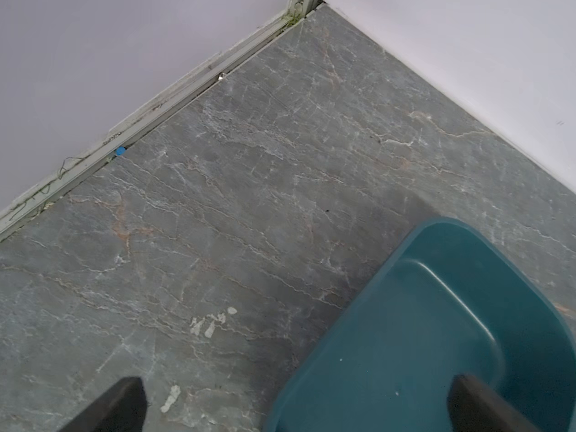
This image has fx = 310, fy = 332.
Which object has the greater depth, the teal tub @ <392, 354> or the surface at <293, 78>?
I think the surface at <293, 78>.
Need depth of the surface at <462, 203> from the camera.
It's about 36.5 cm away.
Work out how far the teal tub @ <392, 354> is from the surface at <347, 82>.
About 31.0 cm apart.
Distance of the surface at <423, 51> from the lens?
The depth is 45.2 cm.
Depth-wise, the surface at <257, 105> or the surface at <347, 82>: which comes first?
The surface at <257, 105>, by the look of it.
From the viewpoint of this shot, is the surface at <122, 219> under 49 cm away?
Yep
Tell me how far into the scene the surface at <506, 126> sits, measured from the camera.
Roughly 44.6 cm.
